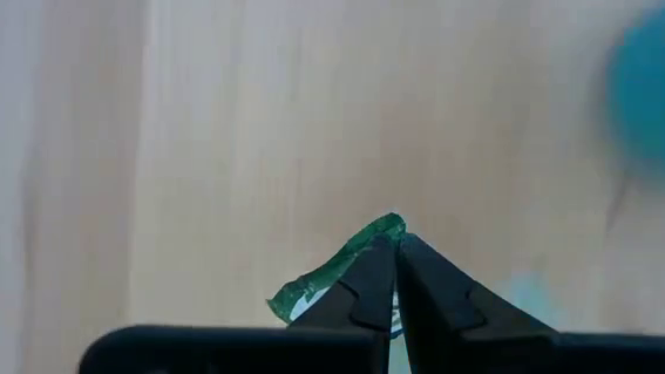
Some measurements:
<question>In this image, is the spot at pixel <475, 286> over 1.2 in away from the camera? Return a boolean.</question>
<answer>True</answer>
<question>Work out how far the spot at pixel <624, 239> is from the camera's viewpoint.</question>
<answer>7.6 in</answer>
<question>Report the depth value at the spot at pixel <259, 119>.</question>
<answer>7.6 in</answer>
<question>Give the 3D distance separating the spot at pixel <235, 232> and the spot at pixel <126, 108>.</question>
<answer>3.3 in</answer>
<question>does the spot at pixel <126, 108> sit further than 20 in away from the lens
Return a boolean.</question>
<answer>False</answer>
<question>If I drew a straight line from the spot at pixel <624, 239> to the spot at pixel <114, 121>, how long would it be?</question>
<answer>10.6 in</answer>
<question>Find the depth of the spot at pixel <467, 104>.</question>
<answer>7.6 in</answer>
